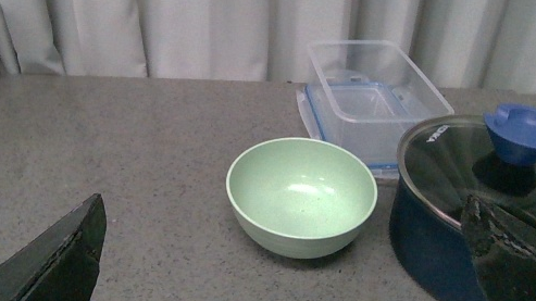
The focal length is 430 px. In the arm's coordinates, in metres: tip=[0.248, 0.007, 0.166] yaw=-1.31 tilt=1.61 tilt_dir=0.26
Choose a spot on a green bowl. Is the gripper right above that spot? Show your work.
Green bowl: pixel (301, 195)
Spot straight below the gripper: below the picture
Offset right in the picture ~ 0.050 m
Offset up in the picture ~ 0.278 m
Picture right, in the arm's axes = (cos(yaw), sin(yaw)) = (cos(-1.31), sin(-1.31)) = (0.258, -0.966)
Picture up, in the arm's axes = (-sin(yaw), cos(yaw)) = (0.966, 0.258)
Move = offset right * picture right + offset up * picture up = 0.050 * (0.258, -0.966) + 0.278 * (0.966, 0.258) = (0.281, 0.023) m
Target = tip + move = (0.248, 0.007) + (0.281, 0.023) = (0.529, 0.030) m
Length of the move = sqrt(0.281**2 + 0.023**2) = 0.282 m
Lined up (within 0.02 m)? 0.282 >= 0.02, so no
